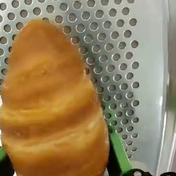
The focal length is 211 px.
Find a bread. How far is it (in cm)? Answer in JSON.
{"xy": [50, 114], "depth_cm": 9.7}
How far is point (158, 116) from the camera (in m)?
0.141
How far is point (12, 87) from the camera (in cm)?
10.2
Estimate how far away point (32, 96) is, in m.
0.098
